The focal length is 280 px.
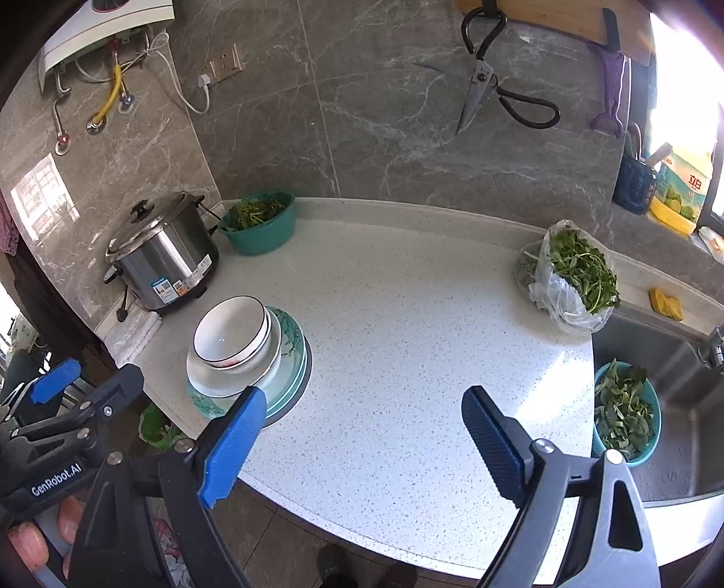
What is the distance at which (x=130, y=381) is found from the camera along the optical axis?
0.129m

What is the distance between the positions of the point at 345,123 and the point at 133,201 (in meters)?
0.594

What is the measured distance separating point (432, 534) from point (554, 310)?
38.5 cm

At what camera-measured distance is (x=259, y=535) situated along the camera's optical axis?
86.0cm

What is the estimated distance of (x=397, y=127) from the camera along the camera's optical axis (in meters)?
0.462

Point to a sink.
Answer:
[669, 407]

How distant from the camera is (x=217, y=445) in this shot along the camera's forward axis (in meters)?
0.073

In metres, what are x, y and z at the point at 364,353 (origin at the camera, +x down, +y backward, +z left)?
(0.063, -0.435, -0.009)

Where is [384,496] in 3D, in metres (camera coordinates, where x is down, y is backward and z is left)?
(0.231, -0.294, -0.033)

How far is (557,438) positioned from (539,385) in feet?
0.289

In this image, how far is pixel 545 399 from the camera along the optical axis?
1.068ft

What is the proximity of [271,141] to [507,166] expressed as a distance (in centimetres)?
55.6

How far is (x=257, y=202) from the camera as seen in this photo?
0.683m

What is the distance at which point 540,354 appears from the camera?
370 mm

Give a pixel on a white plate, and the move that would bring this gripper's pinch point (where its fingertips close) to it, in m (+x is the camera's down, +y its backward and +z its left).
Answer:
(203, 382), offset (0.068, -0.233, 0.234)

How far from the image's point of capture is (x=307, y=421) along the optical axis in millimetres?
377

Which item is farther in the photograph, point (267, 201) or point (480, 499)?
point (267, 201)

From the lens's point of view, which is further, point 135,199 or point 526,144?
point 135,199
